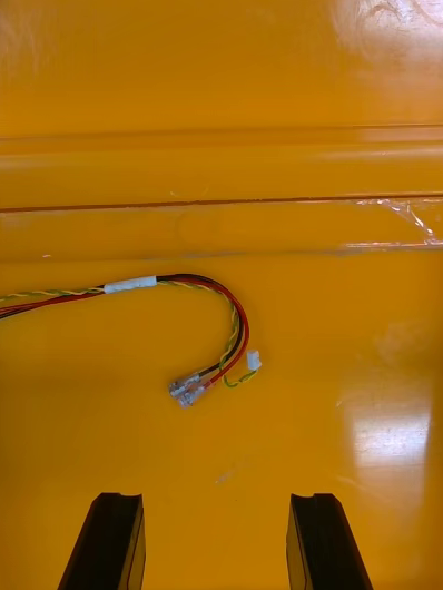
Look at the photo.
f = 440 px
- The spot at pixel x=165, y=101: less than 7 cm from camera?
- No.
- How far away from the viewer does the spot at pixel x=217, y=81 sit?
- Around 17.4 cm.
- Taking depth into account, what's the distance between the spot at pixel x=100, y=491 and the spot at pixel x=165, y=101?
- Around 20.1 cm.
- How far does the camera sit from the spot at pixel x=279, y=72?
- Around 17.4 cm.
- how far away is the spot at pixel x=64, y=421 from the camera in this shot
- Around 22.4 cm.
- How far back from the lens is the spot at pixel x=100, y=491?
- Around 23.9 cm.
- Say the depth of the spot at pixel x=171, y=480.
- Around 23.9 cm.
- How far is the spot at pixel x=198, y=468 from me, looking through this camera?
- Around 23.7 cm.
